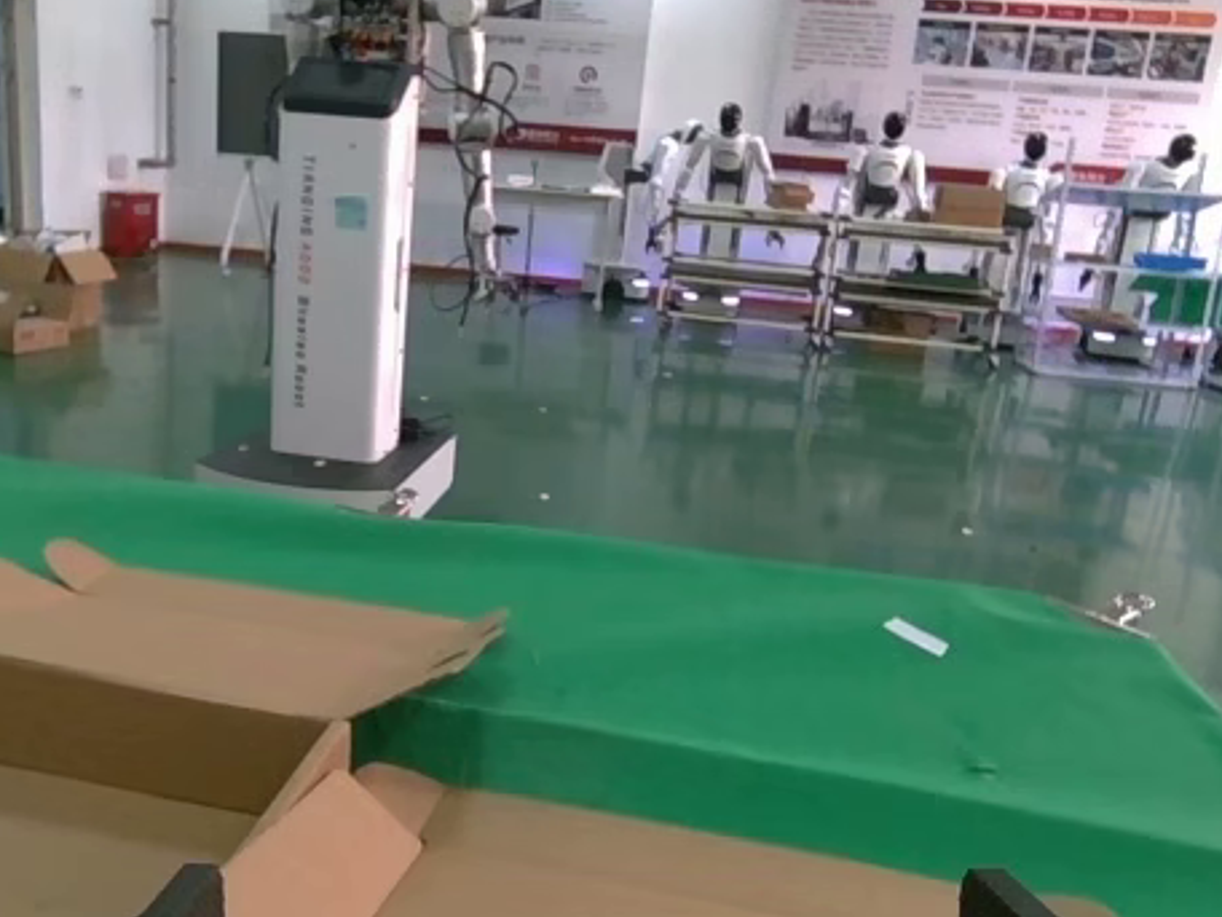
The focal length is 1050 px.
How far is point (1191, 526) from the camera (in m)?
3.51
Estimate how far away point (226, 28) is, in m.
6.73
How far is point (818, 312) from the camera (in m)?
5.90
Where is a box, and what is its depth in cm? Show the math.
Pixel: (963, 207)
Opposite edges: (937, 202), (1004, 209)
Apparent size = √((1004 − 937)² + (209 − 202)²) = 67 px
Real size ≈ 35.3 cm
Depth = focal length × real size ÷ apparent size = 1050 × 35.3 ÷ 67 = 553.2 cm
